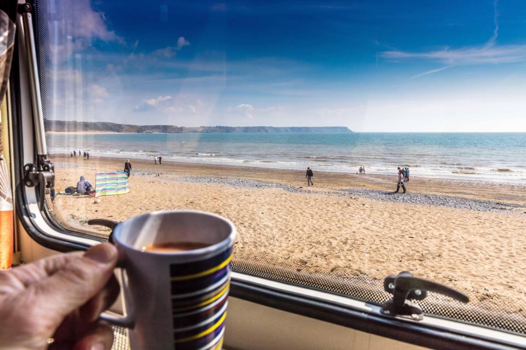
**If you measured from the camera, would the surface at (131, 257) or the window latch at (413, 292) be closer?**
The surface at (131, 257) is in front.

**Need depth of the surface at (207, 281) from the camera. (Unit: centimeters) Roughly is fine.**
About 23 centimeters from the camera.

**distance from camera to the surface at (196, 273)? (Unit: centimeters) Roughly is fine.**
Around 22 centimeters.

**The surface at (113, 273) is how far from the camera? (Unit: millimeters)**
Roughly 245 millimeters from the viewpoint.

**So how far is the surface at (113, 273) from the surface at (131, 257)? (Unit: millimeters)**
27 millimeters

